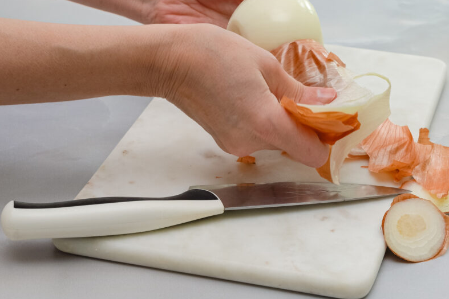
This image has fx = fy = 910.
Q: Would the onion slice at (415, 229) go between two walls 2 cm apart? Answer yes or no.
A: no
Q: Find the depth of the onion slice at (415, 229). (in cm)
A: 58.7 cm
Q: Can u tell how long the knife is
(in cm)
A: 26.4 cm
